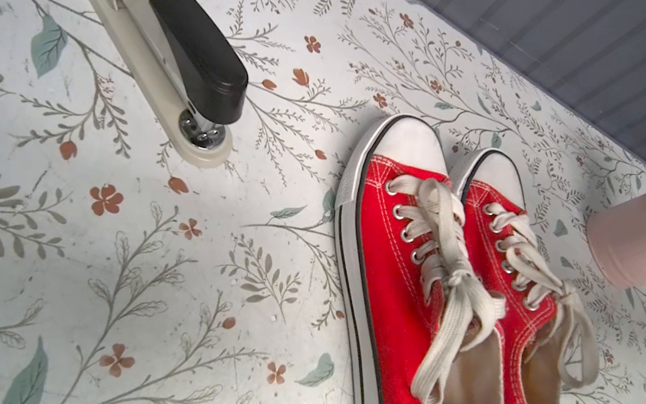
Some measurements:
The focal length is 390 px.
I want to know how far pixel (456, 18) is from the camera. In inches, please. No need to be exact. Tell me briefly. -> The estimated depth of pixel (456, 18) from the camera is 21 in.
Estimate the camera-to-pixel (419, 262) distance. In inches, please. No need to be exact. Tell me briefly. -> Seen from the camera, pixel (419, 262) lies at a depth of 10 in.
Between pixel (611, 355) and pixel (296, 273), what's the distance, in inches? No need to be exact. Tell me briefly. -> Going straight from pixel (611, 355) to pixel (296, 273) covers 14 in.
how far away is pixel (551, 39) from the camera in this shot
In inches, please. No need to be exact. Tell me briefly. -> Seen from the camera, pixel (551, 39) lies at a depth of 21 in.
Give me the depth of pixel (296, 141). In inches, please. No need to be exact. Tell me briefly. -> The camera sees pixel (296, 141) at a depth of 12 in.
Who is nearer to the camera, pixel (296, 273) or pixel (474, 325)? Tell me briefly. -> Of the two, pixel (296, 273) and pixel (474, 325), the one nearest the camera is pixel (474, 325).
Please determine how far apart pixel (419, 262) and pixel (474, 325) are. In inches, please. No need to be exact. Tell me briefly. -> The segment joining pixel (419, 262) and pixel (474, 325) has a length of 2 in.
